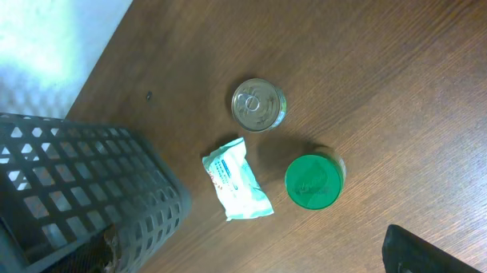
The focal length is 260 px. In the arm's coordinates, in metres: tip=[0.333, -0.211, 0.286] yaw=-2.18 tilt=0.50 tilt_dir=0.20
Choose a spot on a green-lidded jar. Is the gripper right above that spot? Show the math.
Green-lidded jar: pixel (315, 176)
Where the gripper would land: (325, 158)
Gap right in the picture ~ -0.010 m
Gap up in the picture ~ -0.022 m
Picture right, in the arm's axes = (cos(yaw), sin(yaw)) = (cos(-2.18), sin(-2.18)) = (-0.572, -0.820)
Picture up, in the arm's axes = (-sin(yaw), cos(yaw)) = (0.820, -0.572)
Move = gap right * picture right + gap up * picture up = -0.010 * (-0.572, -0.820) + (-0.022) * (0.820, -0.572) = (-0.012, 0.021) m
Target = tip + move = (0.333, -0.211) + (-0.012, 0.021) = (0.321, -0.190) m
Length of the move = sqrt((-0.012)**2 + 0.021**2) = 0.024 m
Lined up (within 0.02 m)? 0.024 >= 0.02, so no
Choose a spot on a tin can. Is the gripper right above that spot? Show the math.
Tin can: pixel (258, 103)
Where the gripper would land: (325, 158)
Gap right in the picture ~ -0.099 m
Gap up in the picture ~ 0.065 m
Picture right, in the arm's axes = (cos(yaw), sin(yaw)) = (cos(-2.18), sin(-2.18)) = (-0.572, -0.820)
Picture up, in the arm's axes = (-sin(yaw), cos(yaw)) = (0.820, -0.572)
Move = gap right * picture right + gap up * picture up = -0.099 * (-0.572, -0.820) + 0.065 * (0.820, -0.572) = (0.110, 0.044) m
Target = tip + move = (0.333, -0.211) + (0.110, 0.044) = (0.443, -0.167) m
Length of the move = sqrt(0.110**2 + 0.044**2) = 0.118 m
Lined up (within 0.02 m)? 0.118 >= 0.02, so no
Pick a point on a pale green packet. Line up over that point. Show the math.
Pale green packet: pixel (242, 198)
Where the gripper would land: (325, 158)
Gap right in the picture ~ -0.121 m
Gap up in the picture ~ -0.073 m
Picture right, in the arm's axes = (cos(yaw), sin(yaw)) = (cos(-2.18), sin(-2.18)) = (-0.572, -0.820)
Picture up, in the arm's axes = (-sin(yaw), cos(yaw)) = (0.820, -0.572)
Move = gap right * picture right + gap up * picture up = -0.121 * (-0.572, -0.820) + (-0.073) * (0.820, -0.572) = (0.009, 0.141) m
Target = tip + move = (0.333, -0.211) + (0.009, 0.141) = (0.342, -0.070) m
Length of the move = sqrt(0.009**2 + 0.141**2) = 0.141 m
Lined up to begin with (within 0.02 m)? 0.141 >= 0.02, so no
